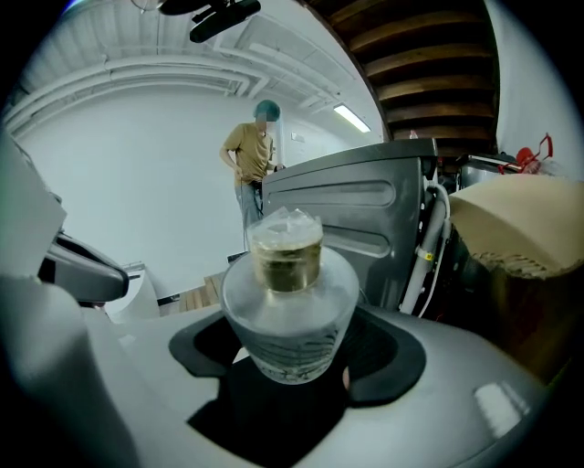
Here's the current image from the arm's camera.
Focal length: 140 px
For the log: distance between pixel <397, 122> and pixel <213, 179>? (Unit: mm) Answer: 2278
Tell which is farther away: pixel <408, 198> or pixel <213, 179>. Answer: pixel <213, 179>
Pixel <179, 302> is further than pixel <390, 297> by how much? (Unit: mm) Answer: 943
